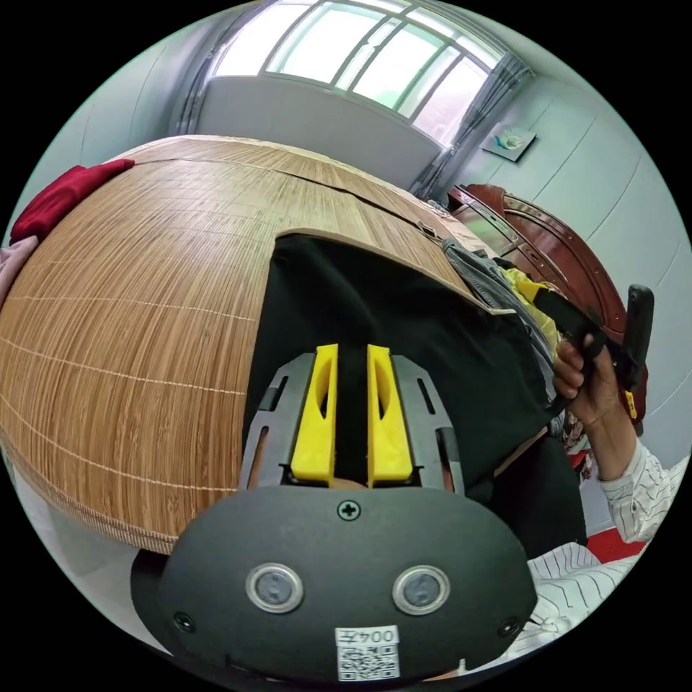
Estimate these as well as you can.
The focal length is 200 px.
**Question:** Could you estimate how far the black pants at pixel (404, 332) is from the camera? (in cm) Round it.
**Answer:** 28 centimeters.

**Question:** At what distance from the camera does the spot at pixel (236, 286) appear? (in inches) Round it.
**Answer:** 9 inches.

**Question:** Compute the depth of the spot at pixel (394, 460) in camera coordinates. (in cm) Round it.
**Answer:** 6 centimeters.

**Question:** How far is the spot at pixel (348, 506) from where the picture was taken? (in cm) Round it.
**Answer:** 5 centimeters.

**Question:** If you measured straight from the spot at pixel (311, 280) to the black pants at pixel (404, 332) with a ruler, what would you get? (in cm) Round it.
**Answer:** 14 centimeters.

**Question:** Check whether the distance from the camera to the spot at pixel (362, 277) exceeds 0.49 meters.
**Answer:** No.

